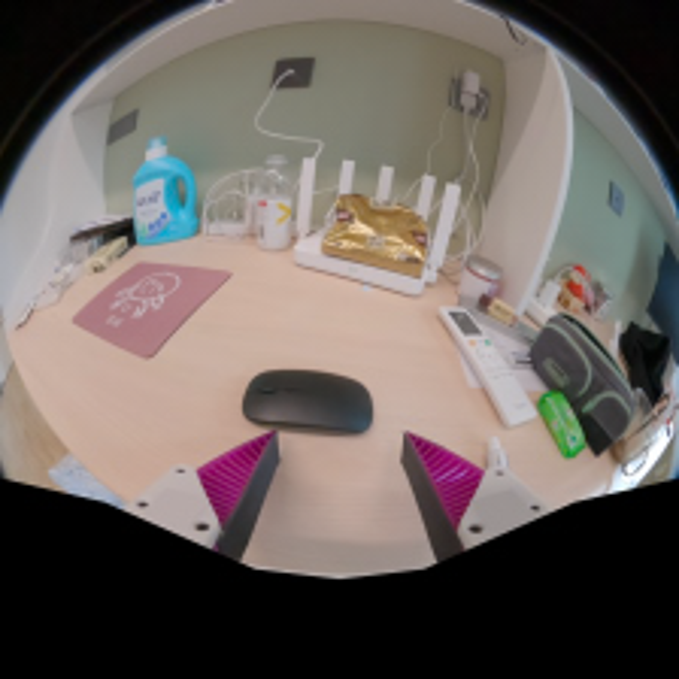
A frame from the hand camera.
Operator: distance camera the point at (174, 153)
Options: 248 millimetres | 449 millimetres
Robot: 449 millimetres
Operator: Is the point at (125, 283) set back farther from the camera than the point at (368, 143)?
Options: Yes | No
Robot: No
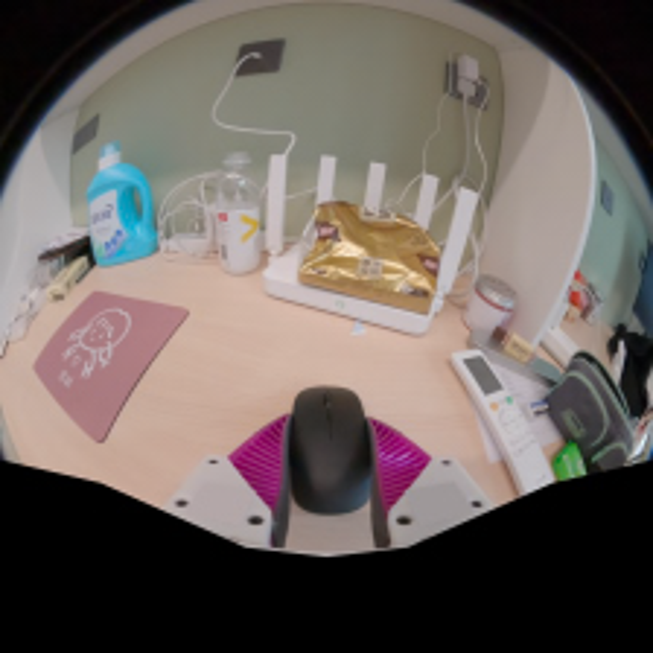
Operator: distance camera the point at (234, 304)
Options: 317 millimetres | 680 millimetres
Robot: 317 millimetres
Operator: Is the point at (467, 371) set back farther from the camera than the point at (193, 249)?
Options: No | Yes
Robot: No
